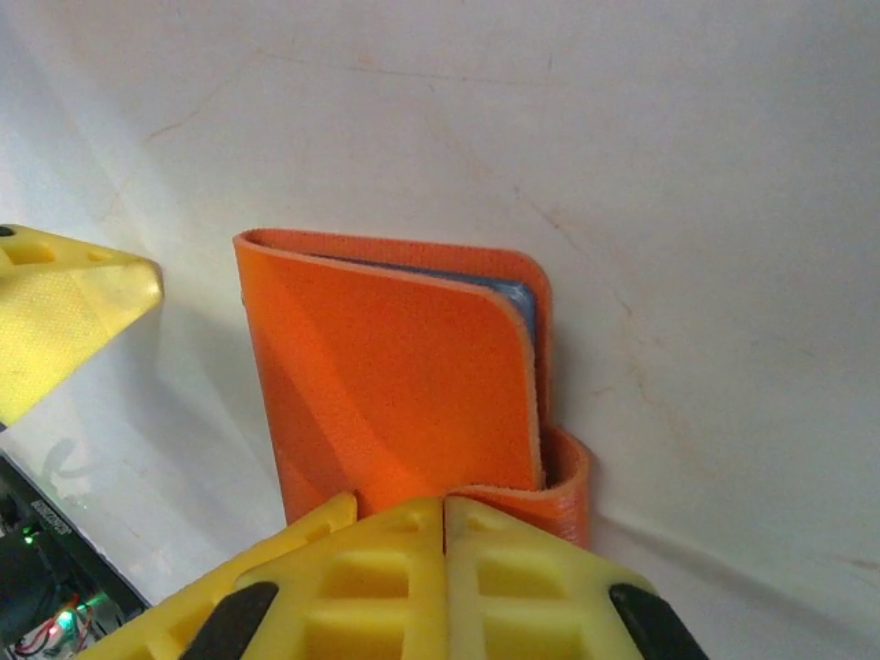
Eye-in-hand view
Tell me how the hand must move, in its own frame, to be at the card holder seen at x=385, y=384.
left by 11 mm, up by 20 mm and forward by 13 mm
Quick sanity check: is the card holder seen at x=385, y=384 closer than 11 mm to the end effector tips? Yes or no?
no
